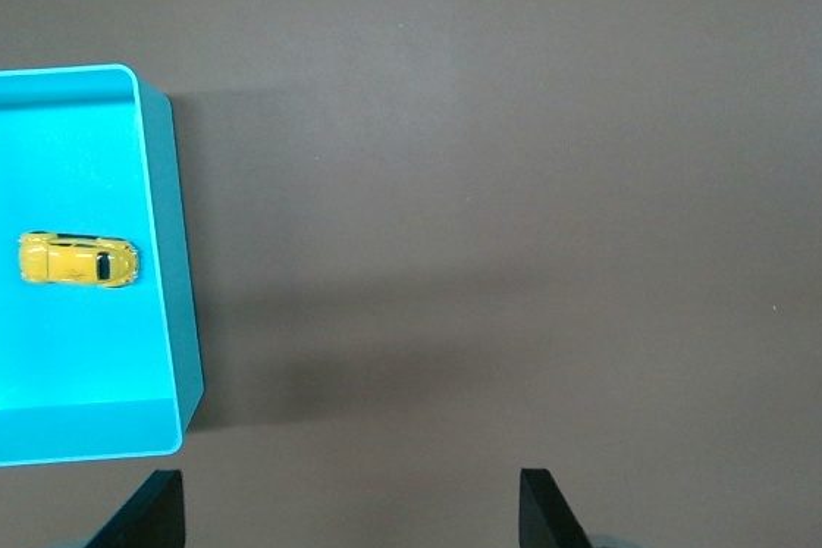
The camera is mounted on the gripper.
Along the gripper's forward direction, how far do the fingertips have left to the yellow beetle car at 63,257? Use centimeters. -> about 34.3 centimeters
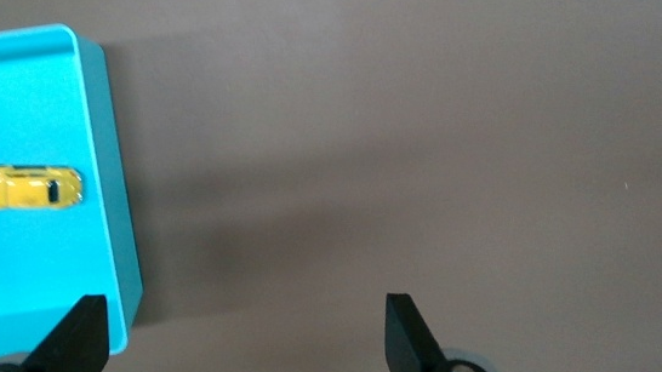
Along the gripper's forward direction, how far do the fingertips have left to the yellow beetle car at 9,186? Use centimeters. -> about 32.3 centimeters
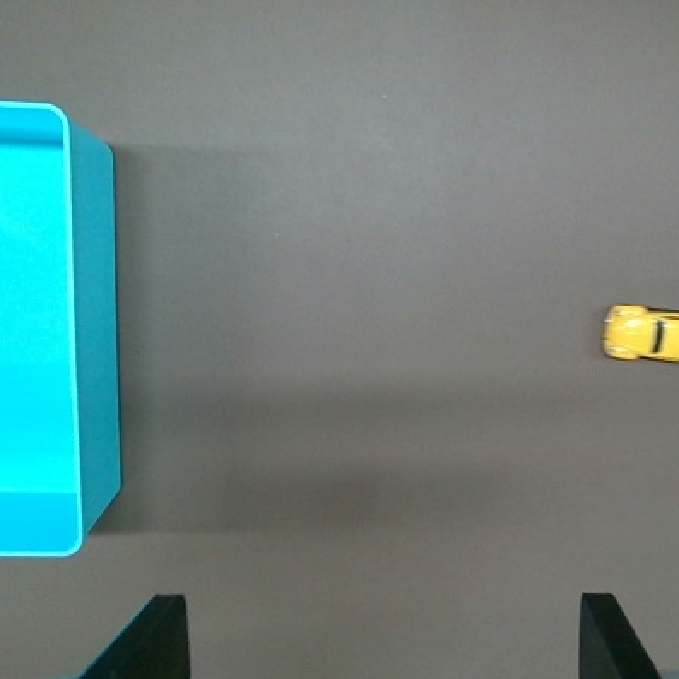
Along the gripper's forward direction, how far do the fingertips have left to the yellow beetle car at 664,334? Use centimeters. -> about 39.5 centimeters
